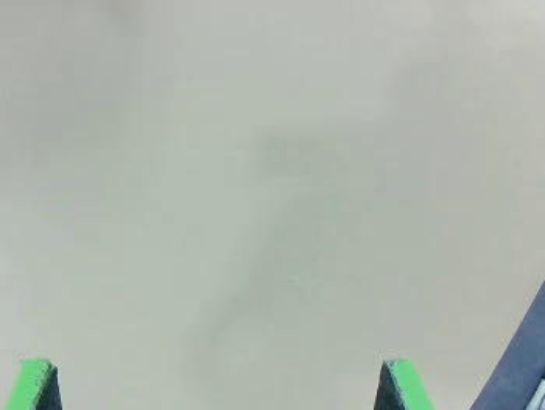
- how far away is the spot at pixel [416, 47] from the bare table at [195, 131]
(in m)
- 0.157 m
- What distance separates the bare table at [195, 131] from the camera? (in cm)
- 34.2 cm
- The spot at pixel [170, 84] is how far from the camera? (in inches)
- 13.2 in
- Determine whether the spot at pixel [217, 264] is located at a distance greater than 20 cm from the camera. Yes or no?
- yes
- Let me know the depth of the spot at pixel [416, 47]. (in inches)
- 14.2 in
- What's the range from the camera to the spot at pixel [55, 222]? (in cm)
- 33.3 cm
